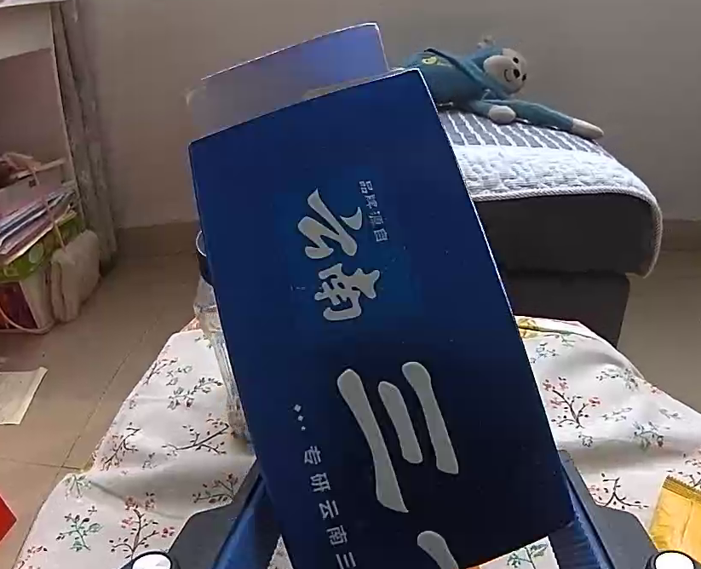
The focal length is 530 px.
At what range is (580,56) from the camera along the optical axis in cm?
106.2

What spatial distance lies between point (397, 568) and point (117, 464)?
389 mm

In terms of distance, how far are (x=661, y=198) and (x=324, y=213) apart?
1386mm

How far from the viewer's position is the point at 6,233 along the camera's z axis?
0.922m

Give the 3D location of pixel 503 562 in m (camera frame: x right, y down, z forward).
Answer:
(0.094, 0.174, 0.287)

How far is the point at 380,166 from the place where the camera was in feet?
0.341

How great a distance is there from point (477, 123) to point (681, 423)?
57.0 centimetres

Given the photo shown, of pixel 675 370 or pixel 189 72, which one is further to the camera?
pixel 189 72

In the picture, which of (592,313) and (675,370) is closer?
(592,313)

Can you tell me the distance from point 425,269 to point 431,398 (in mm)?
24

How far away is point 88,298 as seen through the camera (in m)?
1.200

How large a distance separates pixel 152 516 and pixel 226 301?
312 millimetres

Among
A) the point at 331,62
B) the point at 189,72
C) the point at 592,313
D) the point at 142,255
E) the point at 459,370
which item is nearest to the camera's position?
the point at 459,370

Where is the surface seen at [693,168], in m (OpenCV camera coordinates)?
(0.885, -0.330, 1.147)

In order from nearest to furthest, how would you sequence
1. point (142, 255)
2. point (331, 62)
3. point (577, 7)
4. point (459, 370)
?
point (459, 370) < point (331, 62) < point (577, 7) < point (142, 255)

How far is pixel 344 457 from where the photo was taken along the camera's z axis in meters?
0.092

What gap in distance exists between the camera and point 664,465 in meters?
0.337

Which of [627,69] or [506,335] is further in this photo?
[627,69]

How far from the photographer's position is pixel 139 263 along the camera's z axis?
52.62 inches

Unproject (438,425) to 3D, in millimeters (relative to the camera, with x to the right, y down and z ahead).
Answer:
(16, 25, 91)

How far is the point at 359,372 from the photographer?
9.6cm

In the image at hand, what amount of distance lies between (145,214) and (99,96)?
346 millimetres

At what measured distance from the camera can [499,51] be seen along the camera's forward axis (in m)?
0.865
